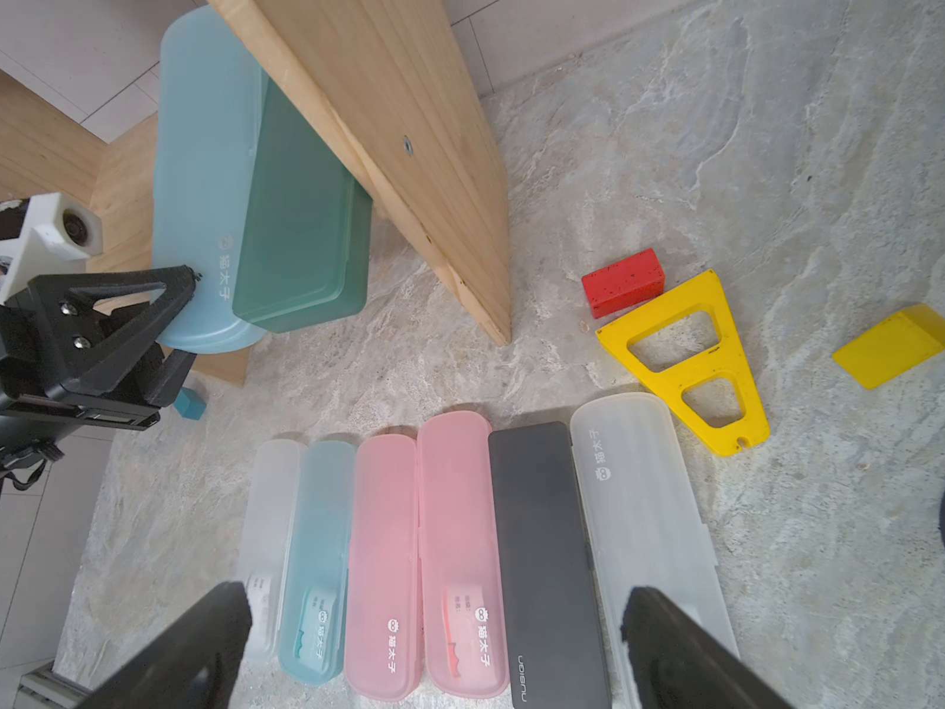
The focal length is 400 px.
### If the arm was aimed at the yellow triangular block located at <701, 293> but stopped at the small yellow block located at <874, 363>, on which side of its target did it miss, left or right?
Right.

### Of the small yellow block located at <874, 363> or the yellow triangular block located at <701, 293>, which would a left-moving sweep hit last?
The yellow triangular block.

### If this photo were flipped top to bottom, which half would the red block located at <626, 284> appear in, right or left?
Right.

